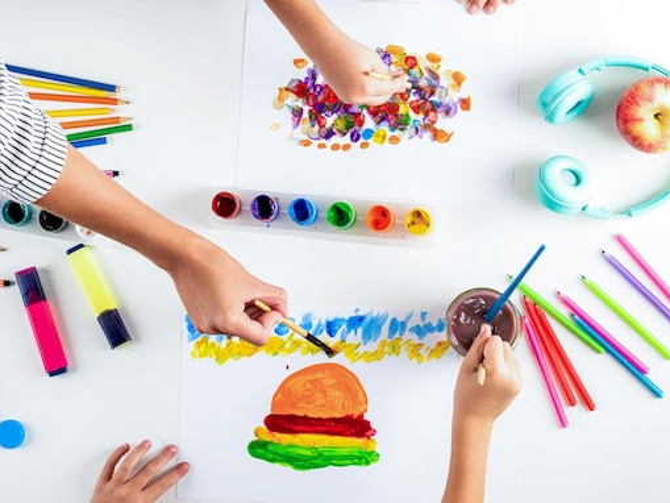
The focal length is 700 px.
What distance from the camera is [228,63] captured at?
1.11 metres

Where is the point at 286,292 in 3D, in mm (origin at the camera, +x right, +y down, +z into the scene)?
(-69, 59, 991)

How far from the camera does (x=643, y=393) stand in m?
1.05

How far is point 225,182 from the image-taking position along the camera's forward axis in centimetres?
111

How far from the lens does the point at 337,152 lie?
1085mm

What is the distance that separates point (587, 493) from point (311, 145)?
670mm

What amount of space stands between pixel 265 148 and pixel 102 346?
1.36 ft

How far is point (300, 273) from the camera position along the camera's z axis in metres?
1.09

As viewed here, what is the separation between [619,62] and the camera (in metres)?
1.04

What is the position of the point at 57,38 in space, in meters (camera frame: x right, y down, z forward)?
(-0.45, -0.35, 1.14)

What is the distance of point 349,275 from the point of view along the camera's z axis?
108 centimetres

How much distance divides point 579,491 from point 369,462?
0.32m

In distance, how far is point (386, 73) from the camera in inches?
40.7

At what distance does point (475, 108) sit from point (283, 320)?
0.43 metres

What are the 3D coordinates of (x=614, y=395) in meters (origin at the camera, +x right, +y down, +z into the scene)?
(0.42, 0.21, 1.05)

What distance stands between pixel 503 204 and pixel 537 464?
39 centimetres

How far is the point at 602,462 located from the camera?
3.45ft

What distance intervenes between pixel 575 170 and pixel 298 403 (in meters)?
0.54
